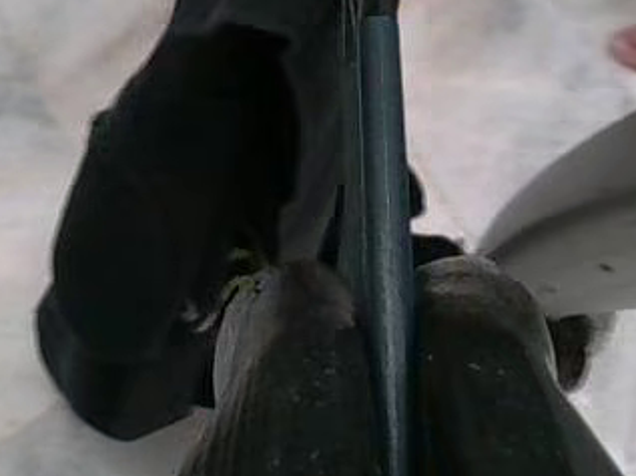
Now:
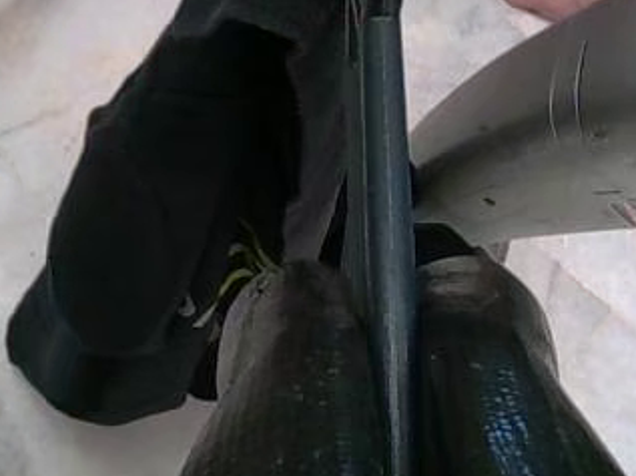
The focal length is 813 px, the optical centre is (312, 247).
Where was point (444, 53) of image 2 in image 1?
[549, 109]
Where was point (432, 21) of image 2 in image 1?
[537, 75]
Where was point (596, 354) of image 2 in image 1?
out of view
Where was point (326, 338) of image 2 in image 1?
on the gripper
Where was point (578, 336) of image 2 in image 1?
out of view
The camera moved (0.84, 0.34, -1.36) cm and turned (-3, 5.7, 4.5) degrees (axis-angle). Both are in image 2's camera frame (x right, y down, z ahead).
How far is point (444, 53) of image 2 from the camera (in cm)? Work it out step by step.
Same point in image 1: (549, 109)
Lens distortion: small
With the camera's turn undone = (549, 109) rotated by (3, -5.7, -4.5) degrees = (453, 54)
Parallax in x = 453 - 444 = 9 px, too small to triangulate
Estimated depth ≈ 104.3 cm
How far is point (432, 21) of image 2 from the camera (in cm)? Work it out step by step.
Same point in image 1: (537, 75)
Lens distortion: small
With the camera's turn undone = (537, 75) rotated by (3, -5.7, -4.5) degrees = (439, 20)
Parallax in x = 439 - 432 = 7 px, too small to triangulate
Estimated depth ≈ 105.7 cm
